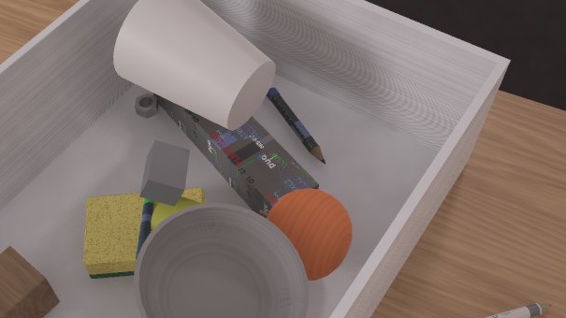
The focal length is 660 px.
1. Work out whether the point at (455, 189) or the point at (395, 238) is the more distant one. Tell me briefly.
The point at (455, 189), by depth.
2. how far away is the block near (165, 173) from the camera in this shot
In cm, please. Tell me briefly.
The block near (165, 173) sits about 44.3 centimetres away.
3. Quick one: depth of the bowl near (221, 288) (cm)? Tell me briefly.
That's 41.5 centimetres.
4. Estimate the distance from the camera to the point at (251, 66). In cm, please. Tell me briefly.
The depth is 46.0 centimetres.
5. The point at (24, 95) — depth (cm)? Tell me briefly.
49.3 centimetres or so.
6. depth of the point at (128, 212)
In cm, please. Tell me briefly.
Its depth is about 49.9 centimetres.
